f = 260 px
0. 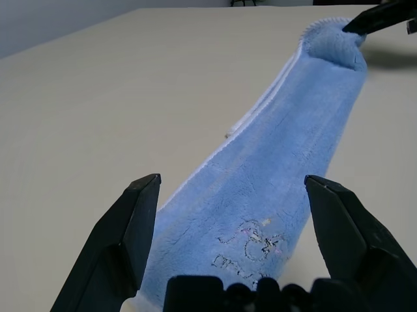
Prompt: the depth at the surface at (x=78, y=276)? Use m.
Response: 0.063 m.

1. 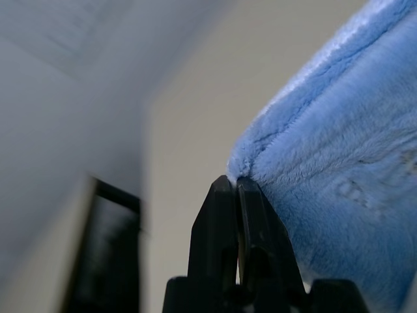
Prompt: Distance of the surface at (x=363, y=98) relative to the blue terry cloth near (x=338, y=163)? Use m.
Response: 0.032 m.

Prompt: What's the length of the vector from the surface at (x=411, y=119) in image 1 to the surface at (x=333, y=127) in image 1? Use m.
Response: 0.037 m.

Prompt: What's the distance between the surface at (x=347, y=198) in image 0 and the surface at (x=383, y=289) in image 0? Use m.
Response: 0.031 m.

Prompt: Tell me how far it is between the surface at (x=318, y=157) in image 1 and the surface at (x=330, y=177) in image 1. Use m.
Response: 0.013 m.

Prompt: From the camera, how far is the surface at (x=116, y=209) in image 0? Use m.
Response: 0.084 m.

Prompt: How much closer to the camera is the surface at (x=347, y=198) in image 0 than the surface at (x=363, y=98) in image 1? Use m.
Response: 0.026 m.

